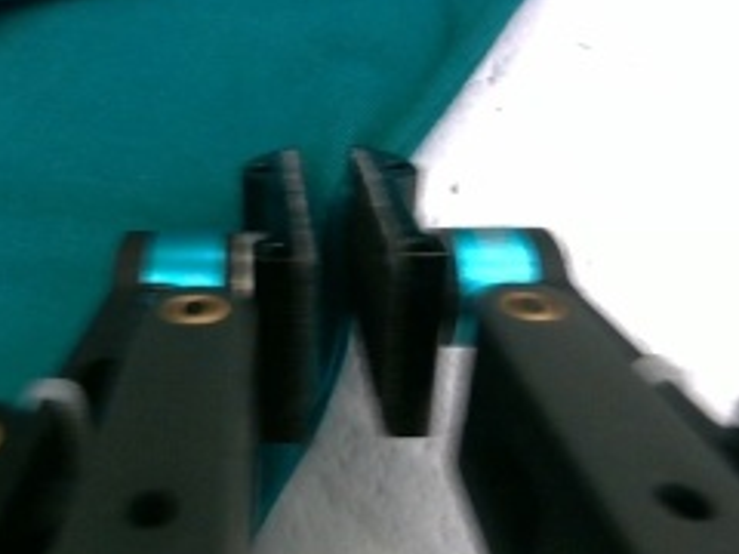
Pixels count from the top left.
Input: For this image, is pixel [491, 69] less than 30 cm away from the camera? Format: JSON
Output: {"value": true}
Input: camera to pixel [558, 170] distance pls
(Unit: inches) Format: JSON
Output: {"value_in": 4.9}
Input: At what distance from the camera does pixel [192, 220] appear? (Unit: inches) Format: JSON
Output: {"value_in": 4.1}
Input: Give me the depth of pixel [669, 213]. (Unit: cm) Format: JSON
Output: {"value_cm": 12.3}
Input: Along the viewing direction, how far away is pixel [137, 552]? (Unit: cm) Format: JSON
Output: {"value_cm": 4.6}
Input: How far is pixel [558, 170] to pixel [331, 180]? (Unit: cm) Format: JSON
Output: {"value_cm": 4.3}
